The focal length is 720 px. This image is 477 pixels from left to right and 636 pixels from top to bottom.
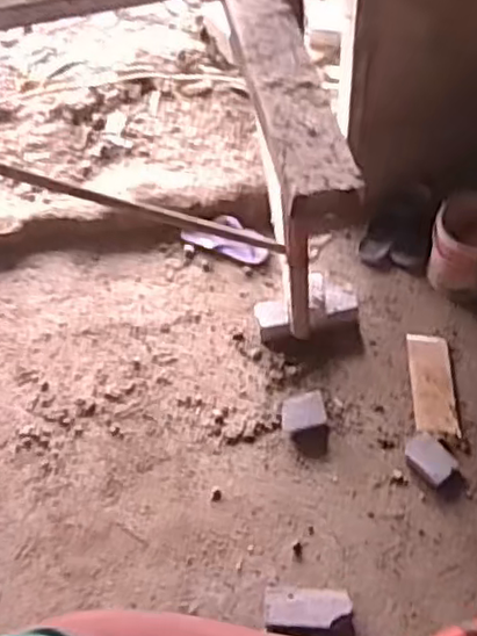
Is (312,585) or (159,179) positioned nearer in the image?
(312,585)

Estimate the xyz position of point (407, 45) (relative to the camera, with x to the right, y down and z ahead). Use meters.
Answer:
(0.453, -0.711, 2.011)

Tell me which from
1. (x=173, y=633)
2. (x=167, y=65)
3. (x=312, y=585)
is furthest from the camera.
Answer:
(x=167, y=65)

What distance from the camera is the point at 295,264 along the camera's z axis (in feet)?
4.853

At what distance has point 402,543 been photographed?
145.9 centimetres

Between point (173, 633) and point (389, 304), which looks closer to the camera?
point (173, 633)

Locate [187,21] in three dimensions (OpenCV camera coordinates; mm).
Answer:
(-159, -928, 2439)

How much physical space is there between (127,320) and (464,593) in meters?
1.046

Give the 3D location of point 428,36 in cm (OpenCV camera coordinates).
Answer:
(50.1, -72.4, 198.2)

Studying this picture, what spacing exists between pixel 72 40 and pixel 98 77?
0.706 ft

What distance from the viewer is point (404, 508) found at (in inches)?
58.98

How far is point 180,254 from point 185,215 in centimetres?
10.7

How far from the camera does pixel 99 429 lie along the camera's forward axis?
1.694 meters

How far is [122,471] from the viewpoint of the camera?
63.94 inches

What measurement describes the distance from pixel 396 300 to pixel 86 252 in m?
0.840

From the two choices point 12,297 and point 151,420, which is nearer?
point 151,420

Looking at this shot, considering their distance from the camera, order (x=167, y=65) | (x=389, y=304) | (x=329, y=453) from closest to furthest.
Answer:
(x=329, y=453) → (x=389, y=304) → (x=167, y=65)

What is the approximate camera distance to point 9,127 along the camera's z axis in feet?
7.440

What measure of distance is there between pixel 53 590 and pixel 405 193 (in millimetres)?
1402

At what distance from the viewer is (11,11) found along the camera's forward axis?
107.4 cm

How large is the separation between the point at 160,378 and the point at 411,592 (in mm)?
772

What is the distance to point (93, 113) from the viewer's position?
223.7cm

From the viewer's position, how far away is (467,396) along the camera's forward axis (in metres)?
1.644
